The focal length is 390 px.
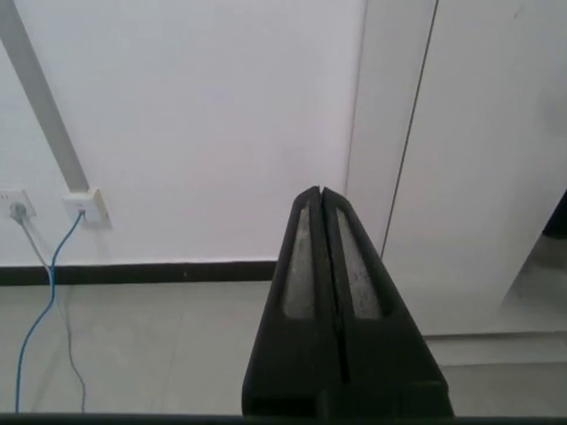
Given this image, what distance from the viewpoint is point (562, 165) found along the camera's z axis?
17.31 inches

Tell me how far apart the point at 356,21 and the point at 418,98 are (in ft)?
0.80

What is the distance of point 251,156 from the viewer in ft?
2.23

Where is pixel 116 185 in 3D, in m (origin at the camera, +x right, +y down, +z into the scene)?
(-0.304, -0.048, 0.703)

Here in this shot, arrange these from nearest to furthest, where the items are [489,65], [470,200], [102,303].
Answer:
[489,65] < [470,200] < [102,303]

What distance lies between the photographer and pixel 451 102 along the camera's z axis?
380mm

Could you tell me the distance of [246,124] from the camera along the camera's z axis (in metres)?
0.64

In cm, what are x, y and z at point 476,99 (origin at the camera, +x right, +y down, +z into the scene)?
(19.1, -11.2, 38.0)

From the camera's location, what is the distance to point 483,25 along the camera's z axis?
337mm

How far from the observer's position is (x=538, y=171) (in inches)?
17.42

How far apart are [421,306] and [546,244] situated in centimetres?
37.2

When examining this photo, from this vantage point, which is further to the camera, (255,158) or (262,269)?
(262,269)

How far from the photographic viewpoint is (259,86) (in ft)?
2.00

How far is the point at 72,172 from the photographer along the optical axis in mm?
673

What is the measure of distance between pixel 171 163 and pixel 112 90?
14.8 cm

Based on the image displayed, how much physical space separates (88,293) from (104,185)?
277 mm

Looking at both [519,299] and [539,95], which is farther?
[519,299]

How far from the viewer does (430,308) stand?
61.0 centimetres

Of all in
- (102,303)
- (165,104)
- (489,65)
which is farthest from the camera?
(102,303)

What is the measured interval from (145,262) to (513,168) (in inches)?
27.20

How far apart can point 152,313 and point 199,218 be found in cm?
22.9

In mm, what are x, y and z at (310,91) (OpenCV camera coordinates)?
(41, -192, 614)

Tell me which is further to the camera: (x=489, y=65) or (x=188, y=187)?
(x=188, y=187)
